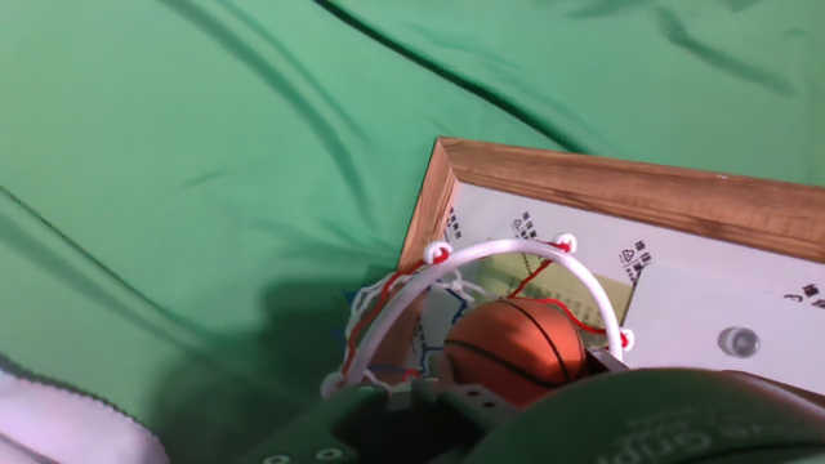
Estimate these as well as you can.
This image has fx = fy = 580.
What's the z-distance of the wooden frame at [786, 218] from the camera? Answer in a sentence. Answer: Measured from the camera, the wooden frame at [786, 218] is 0.247 metres away.
